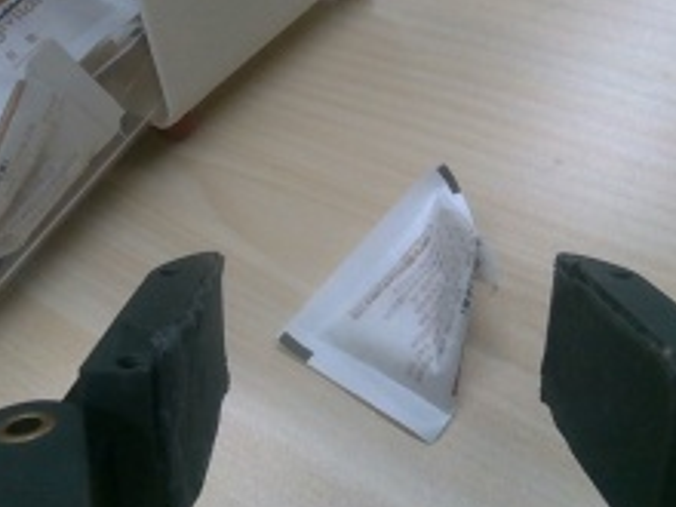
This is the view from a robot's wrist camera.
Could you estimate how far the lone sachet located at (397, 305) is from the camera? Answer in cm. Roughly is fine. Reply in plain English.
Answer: Looking through the camera, the lone sachet located at (397, 305) is about 18cm away.
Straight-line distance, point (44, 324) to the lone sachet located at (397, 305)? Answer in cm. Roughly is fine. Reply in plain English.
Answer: A straight line from point (44, 324) to the lone sachet located at (397, 305) would be 10cm long.
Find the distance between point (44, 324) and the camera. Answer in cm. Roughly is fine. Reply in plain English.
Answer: The camera sees point (44, 324) at a depth of 19cm.
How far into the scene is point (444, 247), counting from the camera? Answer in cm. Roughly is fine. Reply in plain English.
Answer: The distance from the camera to point (444, 247) is 18cm.
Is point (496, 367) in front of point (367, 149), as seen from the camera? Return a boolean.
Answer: True
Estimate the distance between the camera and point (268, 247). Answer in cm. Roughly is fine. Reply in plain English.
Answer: Along the camera's viewing axis, point (268, 247) is 20cm out.
